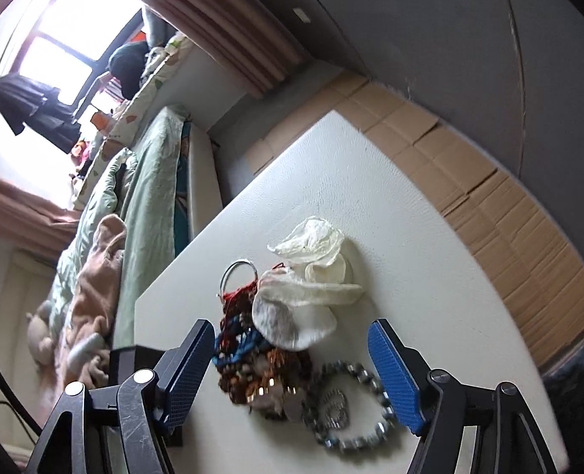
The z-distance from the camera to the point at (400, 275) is 15.2 cm.
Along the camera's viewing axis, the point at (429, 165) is 63.9 cm out.
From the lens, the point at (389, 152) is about 74.5 cm away.
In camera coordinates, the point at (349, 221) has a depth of 19.4 cm.
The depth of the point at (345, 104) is 97.9 cm.
